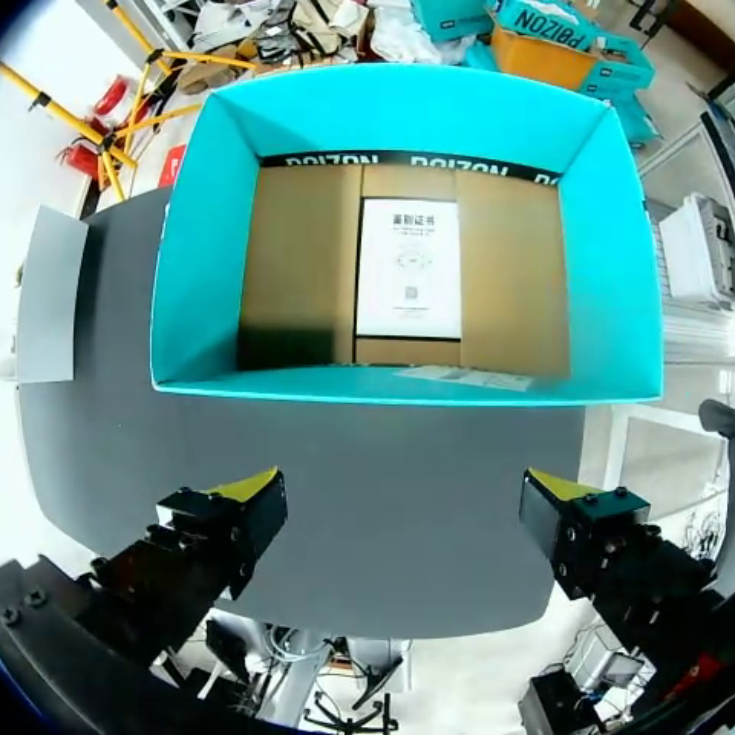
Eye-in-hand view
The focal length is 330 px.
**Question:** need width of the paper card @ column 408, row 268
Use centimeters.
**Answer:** 11.3

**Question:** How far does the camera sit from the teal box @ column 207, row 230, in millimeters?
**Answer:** 250

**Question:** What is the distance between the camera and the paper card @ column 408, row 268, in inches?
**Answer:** 13.7

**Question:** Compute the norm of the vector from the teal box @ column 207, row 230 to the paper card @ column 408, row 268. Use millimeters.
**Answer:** 218

